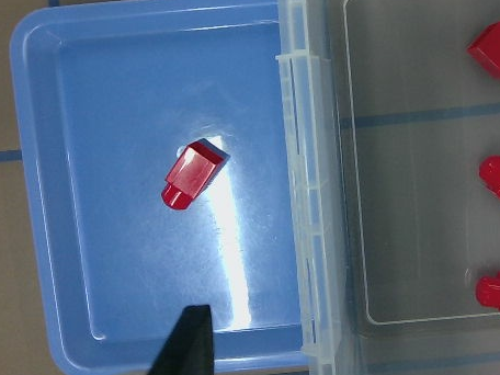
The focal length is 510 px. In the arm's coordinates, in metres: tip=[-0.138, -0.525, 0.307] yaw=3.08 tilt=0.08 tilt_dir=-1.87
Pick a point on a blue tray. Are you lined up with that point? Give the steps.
Blue tray: at (121, 83)
Where the gripper would land: (336, 184)
Gap right in the picture ≈ -0.192 m
Gap up in the picture ≈ 0.092 m
Picture right, in the arm's axes = (cos(yaw), sin(yaw)) = (cos(3.08), sin(3.08)) = (-0.998, 0.062)
Picture up, in the arm's axes = (-sin(yaw), cos(yaw)) = (-0.062, -0.998)
Move = gap right × picture right + gap up × picture up = -0.192 × (-0.998, 0.062) + 0.092 × (-0.062, -0.998) = (0.186, -0.104) m
New position = tip + move = (-0.138, -0.525) + (0.186, -0.104) = (0.048, -0.629) m
Length of the move = √(0.186² + (-0.104)²) = 0.213 m
Lined up (within 0.02 m)? 0.213 ≥ 0.02, so no
